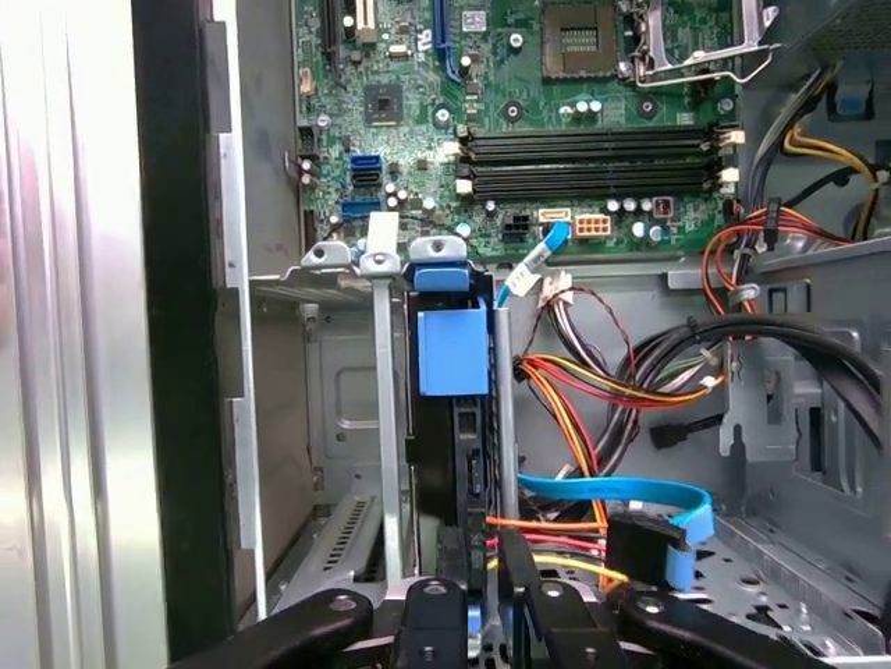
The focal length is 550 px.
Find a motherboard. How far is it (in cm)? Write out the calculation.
Position in the image: (490, 121)
Opposite edges: (298, 130), (726, 130)
Apparent size = 726 − 298 = 428 px
True size ≈ 23.1 cm
Distance from the camera = focal length × true size / apparent size = 550 × 23.1 / 428 = 29.7 cm
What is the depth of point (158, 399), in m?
0.15
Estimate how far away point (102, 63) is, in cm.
32.3
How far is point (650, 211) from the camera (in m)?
0.30
